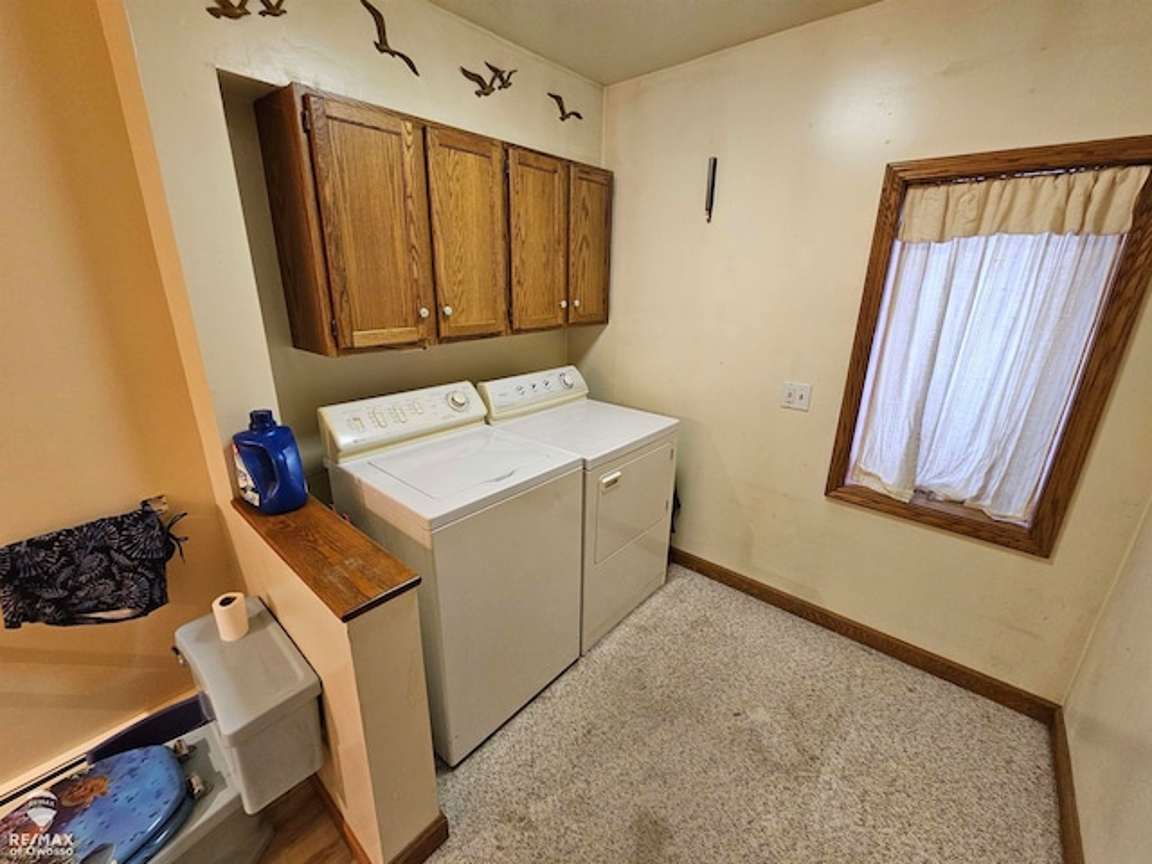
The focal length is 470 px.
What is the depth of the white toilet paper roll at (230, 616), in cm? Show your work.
Endpoints: (230, 592), (230, 642)
Real size ≈ 13.8 cm
Apparent size = 642 − 592 = 50 px
Depth = focal length × real size ÷ apparent size = 470 × 13.8 ÷ 50 = 129.7 cm
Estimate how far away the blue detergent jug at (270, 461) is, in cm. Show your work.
Endpoints: (256, 409), (278, 514)
Real size ≈ 30.2 cm
Apparent size = √((278 − 256)² + (514 − 409)²) = 107 px
Depth = focal length × real size ÷ apparent size = 470 × 30.2 ÷ 107 = 132.7 cm
